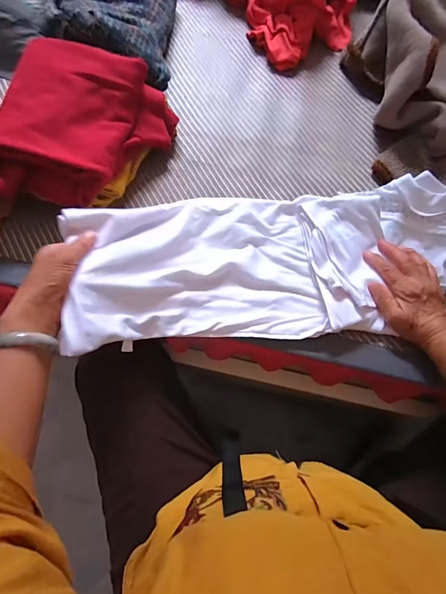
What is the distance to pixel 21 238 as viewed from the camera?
0.530 metres

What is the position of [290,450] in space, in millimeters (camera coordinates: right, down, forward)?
(191, 435, 1064)

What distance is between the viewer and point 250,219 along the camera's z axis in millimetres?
539

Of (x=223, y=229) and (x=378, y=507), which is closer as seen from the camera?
(x=378, y=507)

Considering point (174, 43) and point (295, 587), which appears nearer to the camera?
point (295, 587)

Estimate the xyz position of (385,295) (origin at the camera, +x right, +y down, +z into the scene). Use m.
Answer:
(0.224, -0.004, 0.500)

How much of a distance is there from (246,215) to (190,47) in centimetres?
40.6

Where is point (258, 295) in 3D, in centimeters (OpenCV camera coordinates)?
(5.0, -0.3, 51.7)

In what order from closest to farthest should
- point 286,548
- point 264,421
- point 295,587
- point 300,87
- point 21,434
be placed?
1. point 295,587
2. point 286,548
3. point 21,434
4. point 300,87
5. point 264,421

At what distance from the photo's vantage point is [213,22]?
700mm

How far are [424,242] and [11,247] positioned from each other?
62.9 centimetres

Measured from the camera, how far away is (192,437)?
509 mm

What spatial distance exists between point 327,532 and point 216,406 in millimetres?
848

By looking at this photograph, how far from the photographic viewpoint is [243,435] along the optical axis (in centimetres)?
108.7

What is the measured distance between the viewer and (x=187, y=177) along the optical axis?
0.585 meters

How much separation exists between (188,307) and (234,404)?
27.63 inches

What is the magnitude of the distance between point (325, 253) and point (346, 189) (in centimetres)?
14.6

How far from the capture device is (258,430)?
109.6cm

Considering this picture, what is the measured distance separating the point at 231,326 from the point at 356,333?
0.179m

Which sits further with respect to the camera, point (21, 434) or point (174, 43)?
point (174, 43)

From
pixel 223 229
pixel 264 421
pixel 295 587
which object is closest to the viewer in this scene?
pixel 295 587

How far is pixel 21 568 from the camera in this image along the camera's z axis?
24.2 centimetres

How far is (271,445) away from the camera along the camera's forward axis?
1076 millimetres
